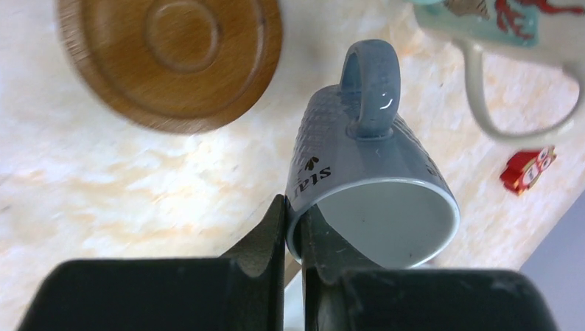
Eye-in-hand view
Depth to the brown coaster at (169,47), please. Answer in meters. Roughly is fine. Answer in JSON.
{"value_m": 0.17}
whether the mug at (376,170) is farther from the viewer than point (529,91)
Answer in JSON.
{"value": false}
Give an estimate of the distance between the mug at (376,170) and the brown coaster at (169,47). Answer in meters. Roughly is fine. Answer in JSON.
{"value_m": 0.13}
what is distance of point (104,208) to the camera
Answer in meters. Roughly is fine. Answer in JSON.
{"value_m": 0.20}
Work out how far point (82,32) is from the camera's viewpoint. Answer in meters. Roughly is fine. Answer in JSON.
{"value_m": 0.15}
What's the range from the camera to point (9,228) in meters? Roughly is fine. Answer in JSON.
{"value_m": 0.18}
